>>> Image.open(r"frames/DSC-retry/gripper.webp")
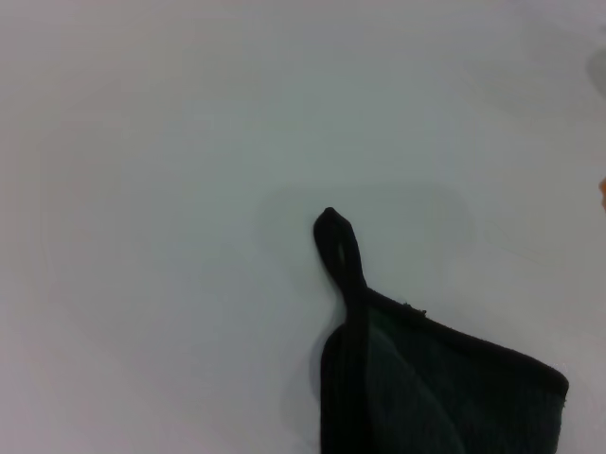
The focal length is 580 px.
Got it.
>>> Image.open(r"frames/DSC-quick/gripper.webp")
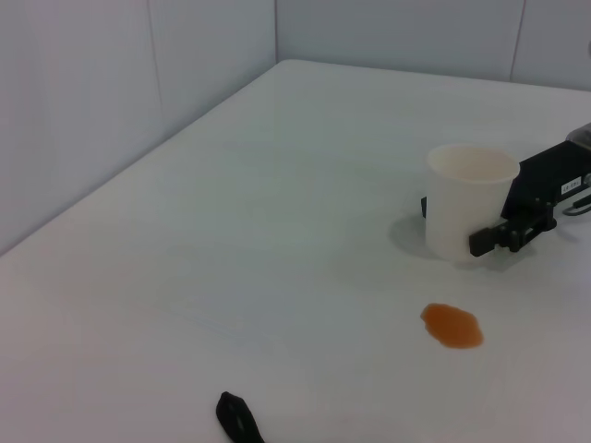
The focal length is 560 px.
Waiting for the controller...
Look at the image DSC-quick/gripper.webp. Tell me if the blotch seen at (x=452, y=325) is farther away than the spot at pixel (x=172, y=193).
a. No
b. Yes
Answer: a
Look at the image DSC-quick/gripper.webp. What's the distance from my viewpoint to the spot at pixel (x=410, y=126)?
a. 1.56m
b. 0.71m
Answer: b
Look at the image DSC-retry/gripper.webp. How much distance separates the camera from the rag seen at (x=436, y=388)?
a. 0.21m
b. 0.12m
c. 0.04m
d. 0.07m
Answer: a
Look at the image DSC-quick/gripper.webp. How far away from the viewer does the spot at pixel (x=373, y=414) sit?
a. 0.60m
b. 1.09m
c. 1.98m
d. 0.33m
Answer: d
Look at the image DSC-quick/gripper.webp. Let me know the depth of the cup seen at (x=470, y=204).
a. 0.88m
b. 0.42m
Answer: b
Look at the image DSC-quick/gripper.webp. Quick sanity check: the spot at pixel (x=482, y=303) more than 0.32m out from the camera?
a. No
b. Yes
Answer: b
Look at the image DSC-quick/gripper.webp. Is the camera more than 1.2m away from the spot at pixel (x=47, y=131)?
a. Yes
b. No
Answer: b
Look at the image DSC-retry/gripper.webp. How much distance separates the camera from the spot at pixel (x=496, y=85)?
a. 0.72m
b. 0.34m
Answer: b
